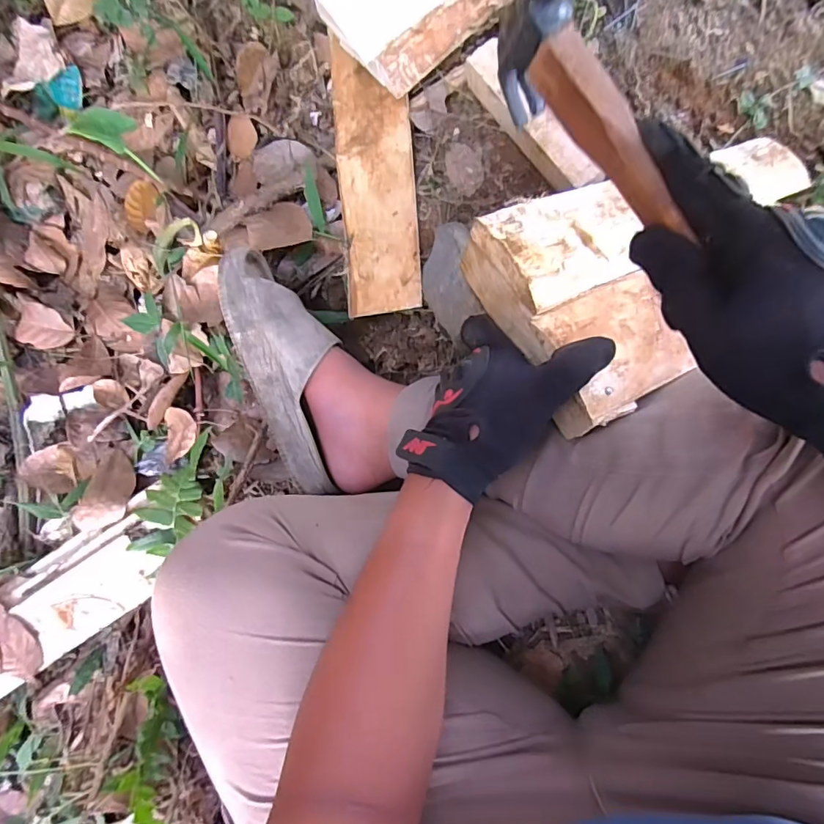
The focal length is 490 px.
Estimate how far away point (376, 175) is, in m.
0.55
